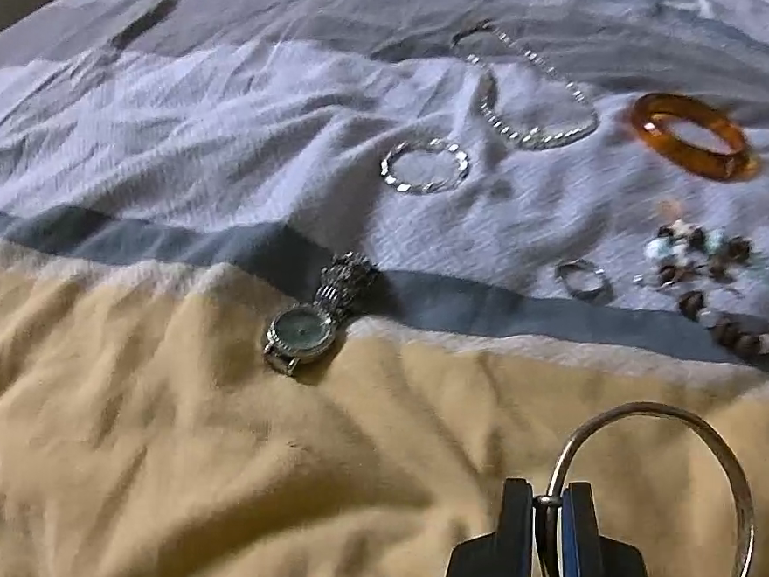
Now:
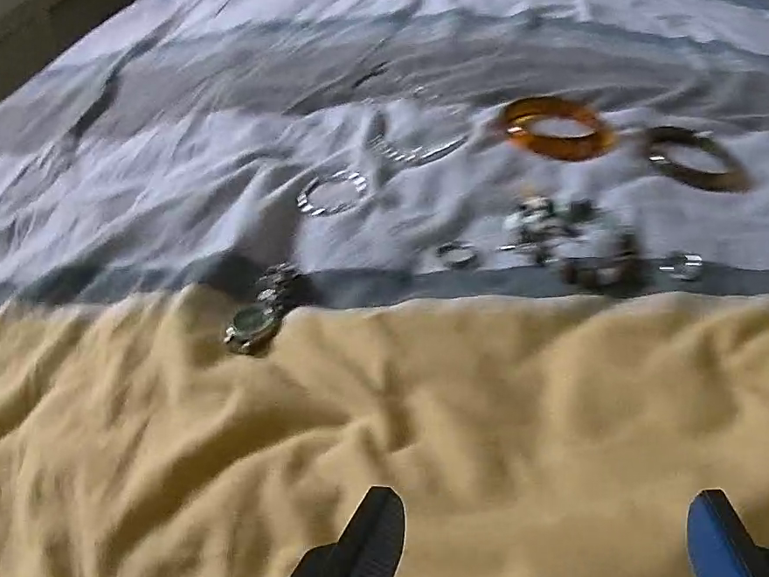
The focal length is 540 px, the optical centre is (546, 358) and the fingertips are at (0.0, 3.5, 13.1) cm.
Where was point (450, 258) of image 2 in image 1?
[575, 283]
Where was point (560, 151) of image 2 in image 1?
[702, 166]
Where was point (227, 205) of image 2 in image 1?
[286, 158]
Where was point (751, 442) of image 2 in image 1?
out of view
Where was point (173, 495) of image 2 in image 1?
[174, 573]
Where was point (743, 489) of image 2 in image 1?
out of view
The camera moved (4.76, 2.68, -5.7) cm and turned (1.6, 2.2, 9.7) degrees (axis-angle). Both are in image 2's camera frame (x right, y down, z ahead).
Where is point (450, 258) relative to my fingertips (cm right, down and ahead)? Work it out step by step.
Same point in image 1: (575, 283)
Lens distortion: small
Corrected for the turn = (575, 283) rotated by (-1.6, -2.2, -9.7) degrees = (543, 296)
Disparity in x = 543 - 450 = 93 px
Pixels from centre = 543 - 546 = -3 px
Depth = (focal length * move right - pixels from centre * move ahead) / disparity = (540 * 4.76 - (-3) * (-5.7)) / 93 = (2570.4 - 17.1) / 93 = 2553.3 / 93 = 27.5 cm
Right of the camera: about -5.0 cm
Down from the camera: about -5.2 cm
Offset = (right, down, depth) - fingertips = (-5.0, -5.2, 27.5) - (0.0, 3.5, 13.1) = (-5.0, -8.7, 14.4) cm
Would closing now pinch that exact spot? no
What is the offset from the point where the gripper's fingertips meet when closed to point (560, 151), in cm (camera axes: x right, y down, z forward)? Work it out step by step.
Same point in image 1: (702, 166)
Lens distortion: too large to triangulate
Depth: about 33.8 cm
Right of the camera: about 0.9 cm
Down from the camera: about -13.6 cm
Offset = (right, down, depth) - fingertips = (0.9, -13.6, 33.8) - (0.0, 3.5, 13.1) = (0.9, -17.1, 20.7) cm
Would closing now pinch that exact spot? no
